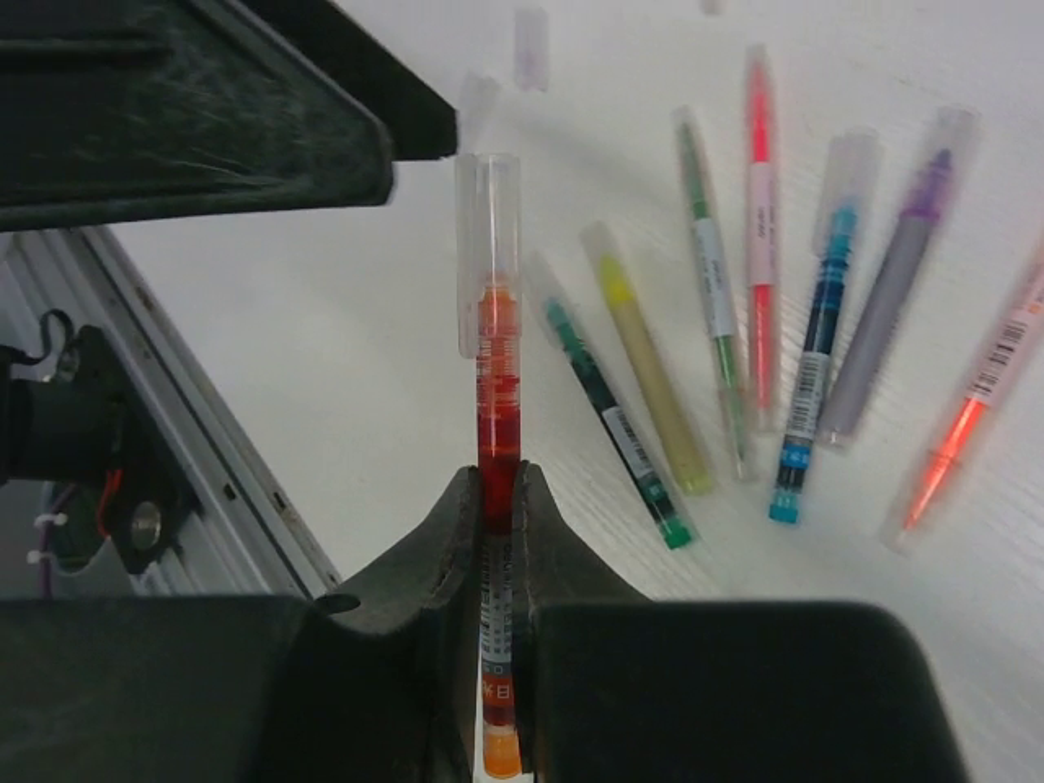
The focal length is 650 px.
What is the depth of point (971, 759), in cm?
18.7
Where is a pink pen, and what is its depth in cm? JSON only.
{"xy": [762, 327], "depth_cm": 23.3}
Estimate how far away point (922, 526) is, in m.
0.202
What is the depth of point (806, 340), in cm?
22.4
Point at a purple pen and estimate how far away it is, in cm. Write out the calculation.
Location: (948, 147)
Opposite edges: (834, 443), (962, 110)
Apparent size = sqrt((962 - 834)^2 + (443 - 110)^2) = 357 px
True size ≈ 12.1 cm
Distance from the camera = focal length * true size / apparent size = 650 * 12.1 / 357 = 22.0 cm
